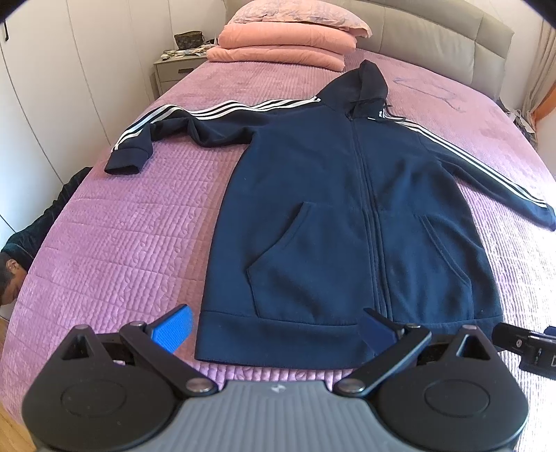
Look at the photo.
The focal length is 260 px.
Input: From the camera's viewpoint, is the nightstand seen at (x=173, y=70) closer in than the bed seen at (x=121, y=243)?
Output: no
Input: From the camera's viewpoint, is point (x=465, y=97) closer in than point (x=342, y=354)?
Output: no
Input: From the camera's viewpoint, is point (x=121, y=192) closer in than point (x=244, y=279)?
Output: no
